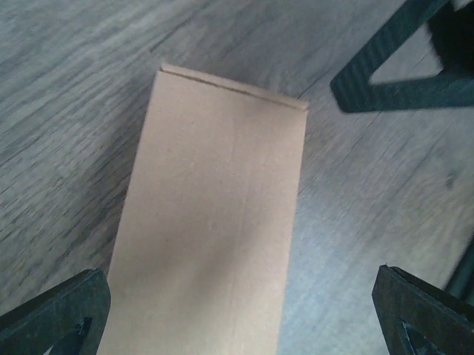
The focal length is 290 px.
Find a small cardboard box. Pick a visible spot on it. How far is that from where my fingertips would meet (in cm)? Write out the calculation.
Where the fingertips would meet: at (241, 285), depth ~ 9.5 cm
Small cardboard box: at (200, 264), depth ~ 14.6 cm
Ahead = object depth - fingertip depth = 14.6 - 9.5 = 5.1 cm
Right of the fingertips ~ -2.1 cm
Down from the fingertips ~ 0.8 cm
Total distance = sqrt(ahead**2 + right**2 + down**2) = sqrt(5.1**2 + (-2.1)**2 + 0.8**2) = 5.6 cm
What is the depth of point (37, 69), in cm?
19.1
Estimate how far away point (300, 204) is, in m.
0.221
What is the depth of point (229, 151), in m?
0.159
